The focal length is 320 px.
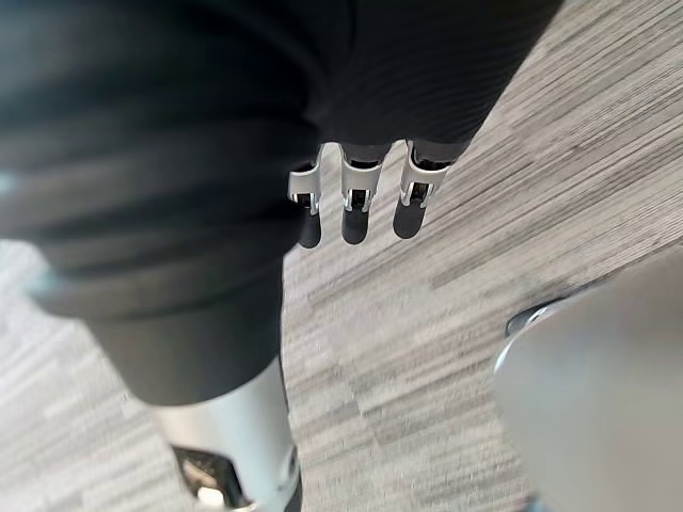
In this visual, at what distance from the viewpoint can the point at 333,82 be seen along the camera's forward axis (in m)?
0.062

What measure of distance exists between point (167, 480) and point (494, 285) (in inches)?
32.26

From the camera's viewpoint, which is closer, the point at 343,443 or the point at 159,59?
the point at 159,59

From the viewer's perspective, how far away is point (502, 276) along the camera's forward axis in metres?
0.524

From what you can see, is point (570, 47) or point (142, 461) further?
point (142, 461)

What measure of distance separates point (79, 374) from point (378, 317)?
0.834 m

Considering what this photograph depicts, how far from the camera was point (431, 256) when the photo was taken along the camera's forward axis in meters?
0.563

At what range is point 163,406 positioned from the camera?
0.208ft

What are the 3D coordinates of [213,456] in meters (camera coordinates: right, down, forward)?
(-0.024, 0.038, 0.066)

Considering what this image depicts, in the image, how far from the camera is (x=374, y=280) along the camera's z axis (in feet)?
1.960

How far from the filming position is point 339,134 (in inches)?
3.36

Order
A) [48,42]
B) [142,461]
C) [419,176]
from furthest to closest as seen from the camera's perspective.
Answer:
[142,461] → [419,176] → [48,42]

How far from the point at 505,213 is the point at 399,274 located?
0.196m

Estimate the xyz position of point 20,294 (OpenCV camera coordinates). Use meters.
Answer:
(-0.962, 0.079, 0.984)

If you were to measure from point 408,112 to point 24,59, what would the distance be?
0.070m

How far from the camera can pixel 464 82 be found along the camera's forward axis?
7.1 centimetres

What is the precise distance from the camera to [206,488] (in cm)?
6.9

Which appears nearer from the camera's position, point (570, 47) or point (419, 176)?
point (419, 176)

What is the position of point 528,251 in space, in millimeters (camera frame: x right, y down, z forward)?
(309, -29, 512)

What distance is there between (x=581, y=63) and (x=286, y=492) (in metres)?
0.691

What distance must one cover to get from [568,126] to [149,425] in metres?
1.032

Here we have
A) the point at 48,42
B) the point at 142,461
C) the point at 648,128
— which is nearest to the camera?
the point at 48,42

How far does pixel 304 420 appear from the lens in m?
0.632
